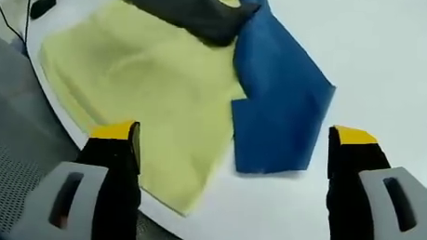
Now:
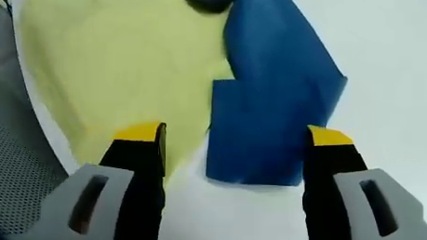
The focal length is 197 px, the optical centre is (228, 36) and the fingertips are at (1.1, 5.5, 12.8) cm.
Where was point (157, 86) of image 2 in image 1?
[186, 110]
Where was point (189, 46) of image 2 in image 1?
[206, 75]
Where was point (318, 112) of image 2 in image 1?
[314, 114]
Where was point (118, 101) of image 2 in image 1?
[154, 124]
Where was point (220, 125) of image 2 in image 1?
[241, 133]
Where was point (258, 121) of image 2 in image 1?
[270, 127]
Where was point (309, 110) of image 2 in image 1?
[308, 114]
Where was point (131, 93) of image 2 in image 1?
[165, 117]
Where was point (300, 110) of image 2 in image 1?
[301, 115]
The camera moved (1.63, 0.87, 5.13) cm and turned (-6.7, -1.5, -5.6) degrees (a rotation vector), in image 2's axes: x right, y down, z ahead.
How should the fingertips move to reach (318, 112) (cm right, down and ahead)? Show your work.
Same point in image 1: (314, 114)
Lens distortion: too large to triangulate
Estimated depth ≈ 14.6 cm
Right of the camera ≈ 7.6 cm
Down from the camera ≈ 6.4 cm
Offset = (right, down, depth) - fingertips = (7.6, 6.4, 14.6) - (1.1, 5.5, 12.8) = (6.5, 0.9, 1.8) cm
Would closing now pinch that exact spot? no
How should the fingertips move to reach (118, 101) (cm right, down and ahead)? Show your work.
Same point in image 1: (154, 124)
Lens distortion: too large to triangulate
Estimated depth ≈ 14.5 cm
Right of the camera ≈ -9.5 cm
Down from the camera ≈ 5.7 cm
Offset = (right, down, depth) - fingertips = (-9.5, 5.7, 14.5) - (1.1, 5.5, 12.8) = (-10.6, 0.2, 1.7) cm
Would closing now pinch that exact spot? no
